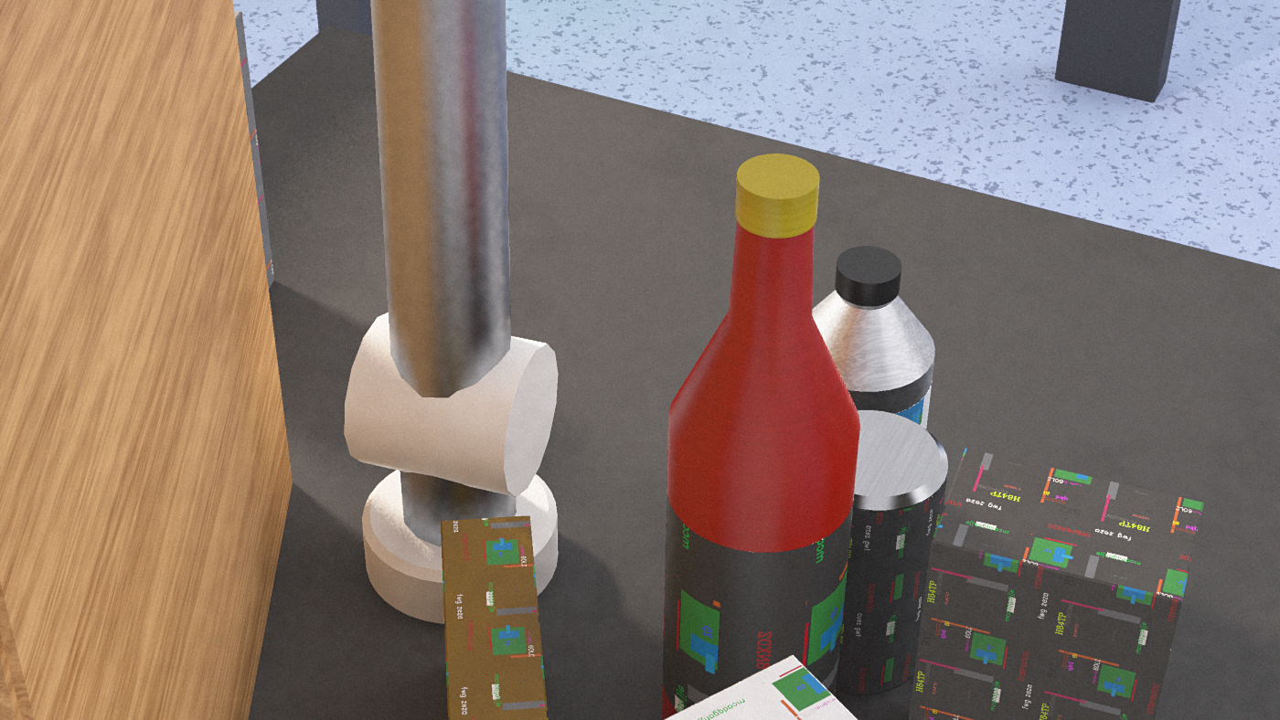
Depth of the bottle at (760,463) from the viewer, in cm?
80.7
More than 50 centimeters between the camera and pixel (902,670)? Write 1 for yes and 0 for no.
1
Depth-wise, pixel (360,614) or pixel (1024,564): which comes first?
pixel (1024,564)
